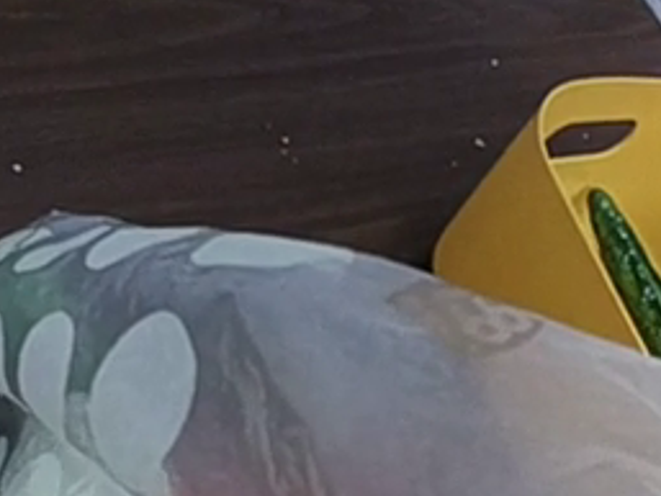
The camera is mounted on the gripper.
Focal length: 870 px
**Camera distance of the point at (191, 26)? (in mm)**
467 millimetres

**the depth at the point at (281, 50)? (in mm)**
489 millimetres

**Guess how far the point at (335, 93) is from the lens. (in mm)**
490 millimetres

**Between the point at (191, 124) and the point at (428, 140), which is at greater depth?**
the point at (428, 140)

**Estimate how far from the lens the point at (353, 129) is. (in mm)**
482 millimetres

